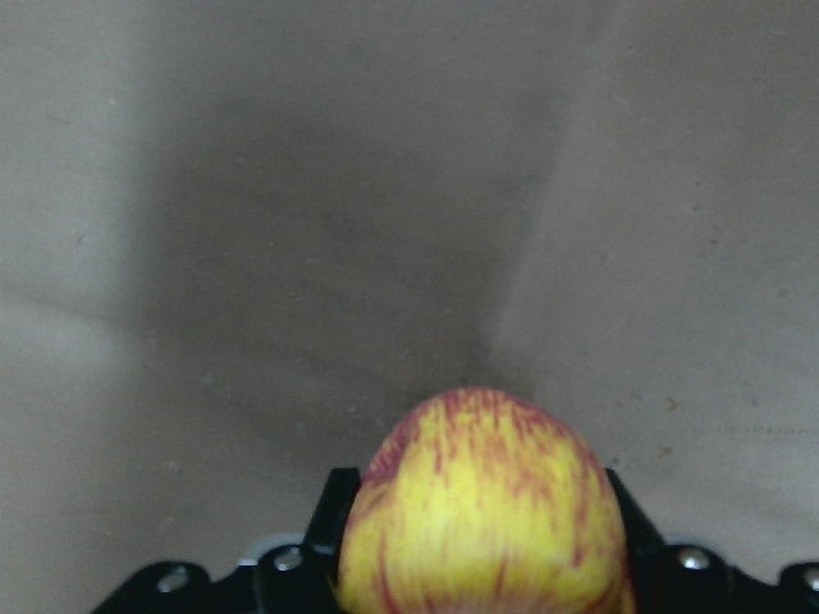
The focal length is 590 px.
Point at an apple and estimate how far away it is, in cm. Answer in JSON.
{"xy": [484, 512], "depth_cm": 9.8}
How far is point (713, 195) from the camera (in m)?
0.142
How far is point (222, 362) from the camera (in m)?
0.160
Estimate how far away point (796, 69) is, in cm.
13.4
